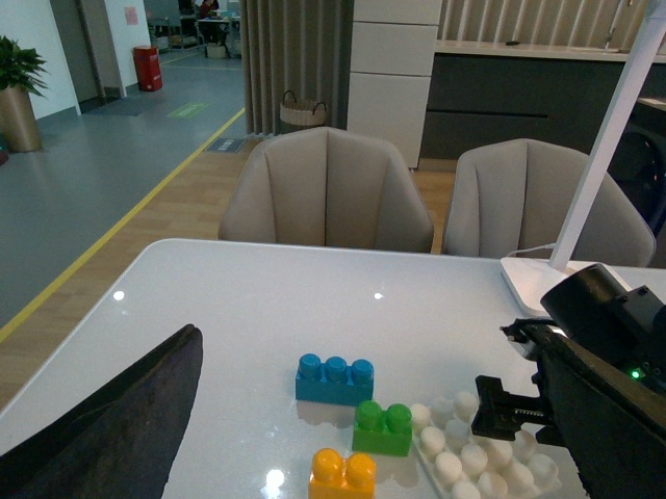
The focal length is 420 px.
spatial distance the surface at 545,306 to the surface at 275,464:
0.32 meters.
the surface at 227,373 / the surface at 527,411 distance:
0.37 meters.
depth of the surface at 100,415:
0.07 meters.
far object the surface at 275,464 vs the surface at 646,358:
The surface at 275,464.
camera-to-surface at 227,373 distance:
0.56 meters.
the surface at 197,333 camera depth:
0.10 meters.
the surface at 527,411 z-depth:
0.38 meters.
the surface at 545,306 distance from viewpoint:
0.37 meters.
